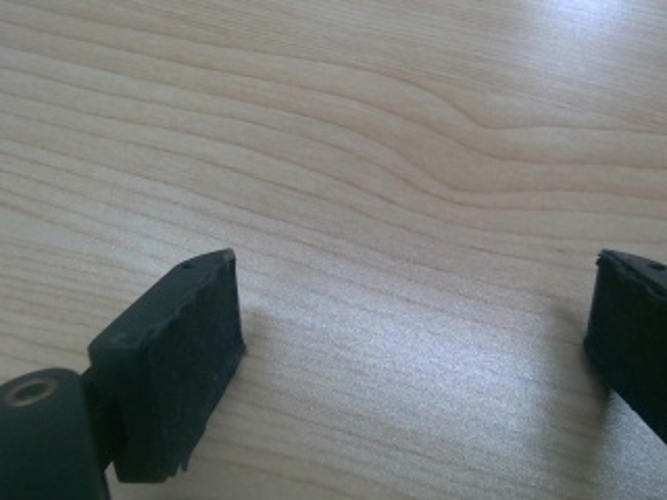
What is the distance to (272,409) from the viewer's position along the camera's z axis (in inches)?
3.82

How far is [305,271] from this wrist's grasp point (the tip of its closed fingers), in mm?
26

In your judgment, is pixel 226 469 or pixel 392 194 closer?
pixel 226 469

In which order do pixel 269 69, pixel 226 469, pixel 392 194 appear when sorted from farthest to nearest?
pixel 269 69, pixel 392 194, pixel 226 469

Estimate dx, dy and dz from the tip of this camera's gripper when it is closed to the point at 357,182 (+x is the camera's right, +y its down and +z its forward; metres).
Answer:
(-0.012, -0.025, 0.013)

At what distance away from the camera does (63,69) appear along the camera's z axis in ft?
0.51

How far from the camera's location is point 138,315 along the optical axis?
0.07 meters

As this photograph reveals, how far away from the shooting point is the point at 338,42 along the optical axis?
0.498 feet

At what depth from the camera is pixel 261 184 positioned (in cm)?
12.6

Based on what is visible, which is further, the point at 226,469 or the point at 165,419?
the point at 226,469

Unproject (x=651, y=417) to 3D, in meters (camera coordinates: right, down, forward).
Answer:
(0.052, 0.027, 0.069)

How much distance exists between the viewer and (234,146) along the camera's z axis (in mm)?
133

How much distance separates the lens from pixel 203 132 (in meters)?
0.14

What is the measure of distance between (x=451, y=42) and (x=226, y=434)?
0.13 meters

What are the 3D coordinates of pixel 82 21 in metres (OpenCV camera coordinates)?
(-0.088, -0.080, 0.166)

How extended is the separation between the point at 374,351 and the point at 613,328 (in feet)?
0.16

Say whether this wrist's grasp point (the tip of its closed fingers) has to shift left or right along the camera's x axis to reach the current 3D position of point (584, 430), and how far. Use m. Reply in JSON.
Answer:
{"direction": "right", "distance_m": 0.033}

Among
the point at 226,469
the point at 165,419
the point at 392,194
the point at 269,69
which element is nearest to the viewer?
the point at 165,419

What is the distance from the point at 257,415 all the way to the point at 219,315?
0.03m

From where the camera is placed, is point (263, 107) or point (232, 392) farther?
point (263, 107)

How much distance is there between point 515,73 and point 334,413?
0.380 feet

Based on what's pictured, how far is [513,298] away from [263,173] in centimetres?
7.4

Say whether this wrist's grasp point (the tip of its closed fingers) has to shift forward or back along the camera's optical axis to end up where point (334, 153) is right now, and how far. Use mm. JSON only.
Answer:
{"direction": "forward", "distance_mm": 18}

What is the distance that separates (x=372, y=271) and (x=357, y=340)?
18 millimetres

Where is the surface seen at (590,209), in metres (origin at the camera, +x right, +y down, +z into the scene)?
(0.068, -0.011, 0.114)

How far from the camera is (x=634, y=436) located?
8.7 centimetres

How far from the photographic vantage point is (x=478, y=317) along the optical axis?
10.3 cm
